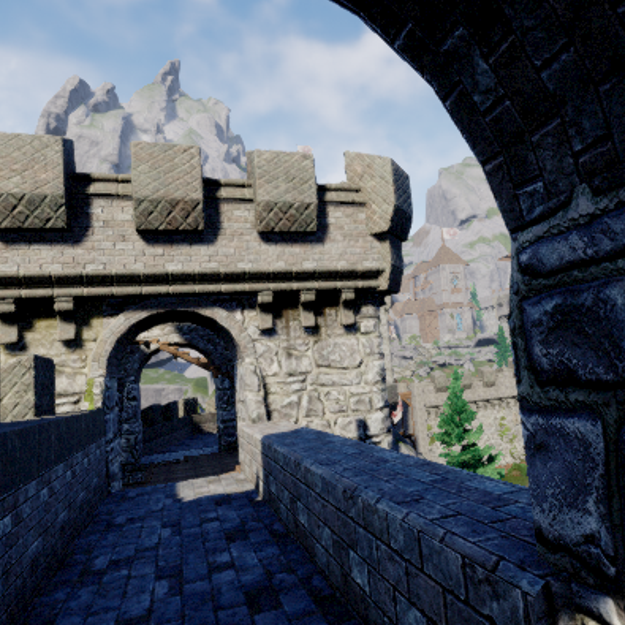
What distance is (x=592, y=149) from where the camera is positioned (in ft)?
5.47

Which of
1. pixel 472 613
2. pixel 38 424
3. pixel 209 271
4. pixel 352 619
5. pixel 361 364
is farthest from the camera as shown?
pixel 361 364

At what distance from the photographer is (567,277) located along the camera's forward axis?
6.03ft

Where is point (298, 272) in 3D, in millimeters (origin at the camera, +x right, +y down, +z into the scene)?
(-272, -922, 11758)

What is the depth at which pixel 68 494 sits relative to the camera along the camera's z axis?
703 cm

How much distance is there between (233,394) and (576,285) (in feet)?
59.9

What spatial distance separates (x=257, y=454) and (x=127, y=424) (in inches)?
425

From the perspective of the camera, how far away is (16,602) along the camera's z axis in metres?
4.72

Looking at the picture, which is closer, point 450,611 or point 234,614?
point 450,611

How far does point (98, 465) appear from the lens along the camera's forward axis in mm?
9643

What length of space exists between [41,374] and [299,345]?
529cm

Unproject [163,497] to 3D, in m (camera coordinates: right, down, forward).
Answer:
(-2.66, 3.37, 9.56)

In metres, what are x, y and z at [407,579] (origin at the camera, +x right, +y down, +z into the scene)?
(0.57, 1.58, 2.95)

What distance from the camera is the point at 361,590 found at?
378cm

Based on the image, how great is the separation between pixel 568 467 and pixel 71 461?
7.08 meters

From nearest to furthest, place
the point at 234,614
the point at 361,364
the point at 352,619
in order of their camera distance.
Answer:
the point at 352,619, the point at 234,614, the point at 361,364

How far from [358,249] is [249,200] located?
278 cm

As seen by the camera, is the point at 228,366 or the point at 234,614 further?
the point at 228,366

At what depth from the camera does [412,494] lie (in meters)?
3.45

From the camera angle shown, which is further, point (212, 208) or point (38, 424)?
point (212, 208)

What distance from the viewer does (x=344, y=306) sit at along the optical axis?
40.3ft

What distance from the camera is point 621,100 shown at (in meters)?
1.52

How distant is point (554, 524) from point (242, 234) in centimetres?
1028
